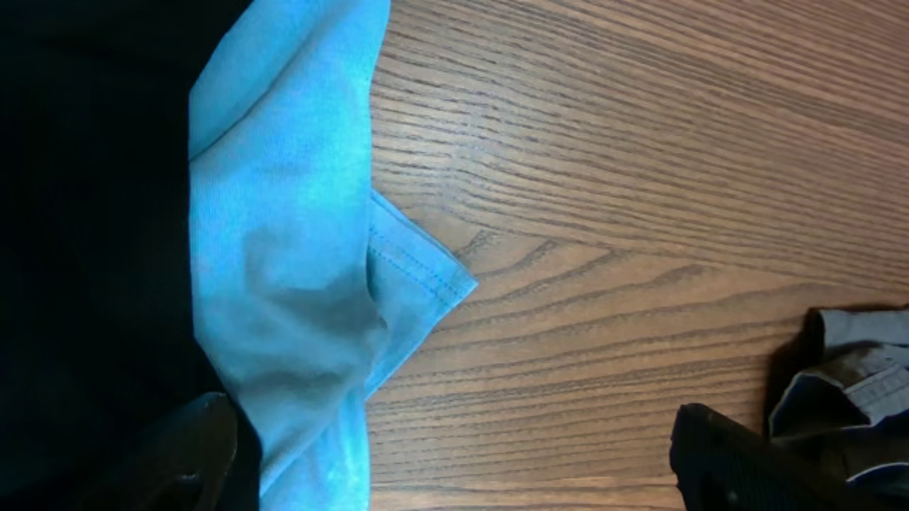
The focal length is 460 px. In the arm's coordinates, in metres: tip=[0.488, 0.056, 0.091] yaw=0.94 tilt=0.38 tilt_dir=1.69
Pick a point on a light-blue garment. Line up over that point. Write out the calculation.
Light-blue garment: at (327, 283)
Going straight down, the gripper lands at: (388, 298)
Offset right in the image: about -0.022 m
Offset up in the image: about 0.010 m
Image right, in the arm's axes = (cos(yaw), sin(yaw)) = (cos(0.94), sin(0.94)) = (0.590, 0.808)
Image up, in the arm's axes = (-sin(yaw), cos(yaw)) = (-0.808, 0.590)
Move = offset right * image right + offset up * image up = -0.022 * (0.590, 0.808) + 0.010 * (-0.808, 0.590) = (-0.021, -0.012) m
Target = tip + move = (0.488, 0.056) + (-0.021, -0.012) = (0.467, 0.044) m
Distance to move = sqrt((-0.021)^2 + (-0.012)^2) = 0.024 m
Lined up already (within 0.02 m)? 0.024 >= 0.02, so no
